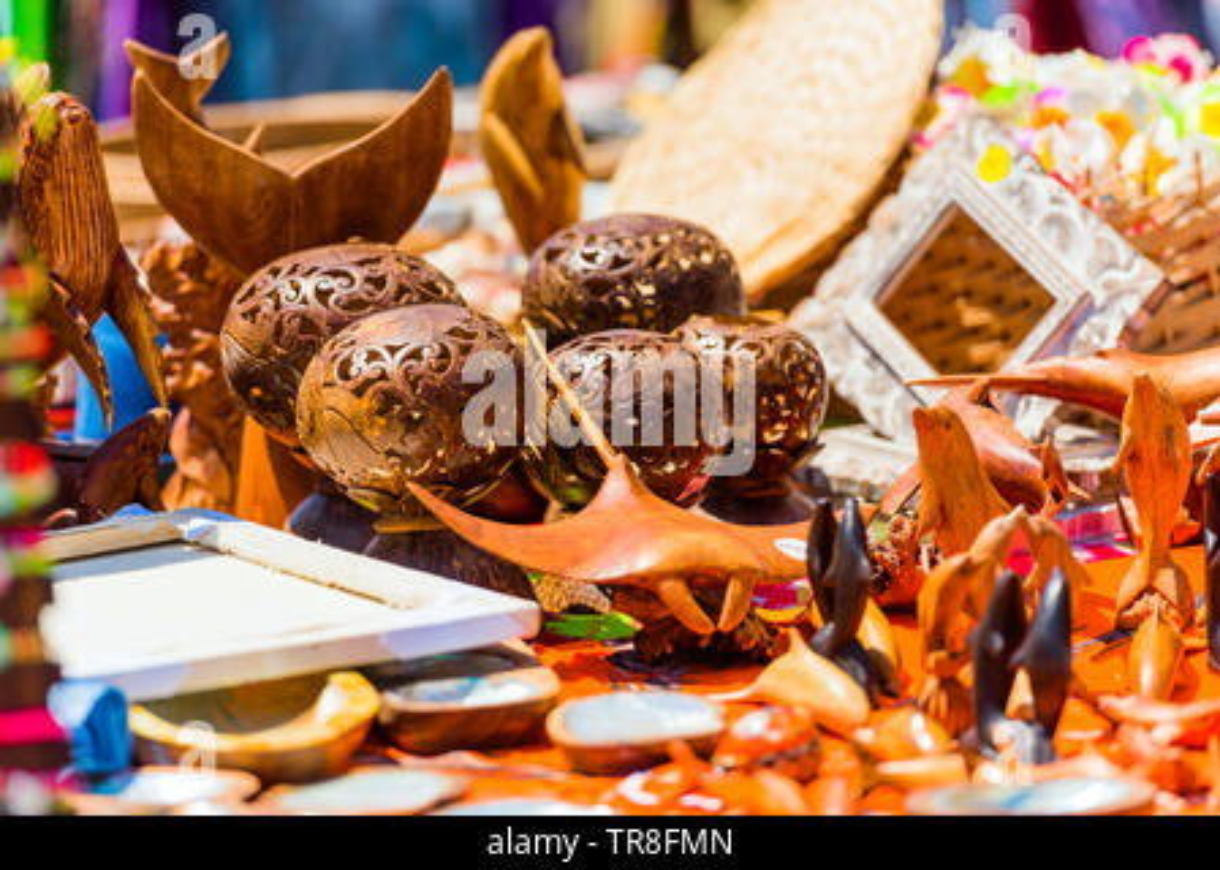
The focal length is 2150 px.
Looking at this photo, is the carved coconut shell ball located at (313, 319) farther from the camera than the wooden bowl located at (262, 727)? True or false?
true

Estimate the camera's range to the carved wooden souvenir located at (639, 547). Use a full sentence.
The camera sees the carved wooden souvenir located at (639, 547) at a depth of 38.9 inches.

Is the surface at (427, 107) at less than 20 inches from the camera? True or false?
false

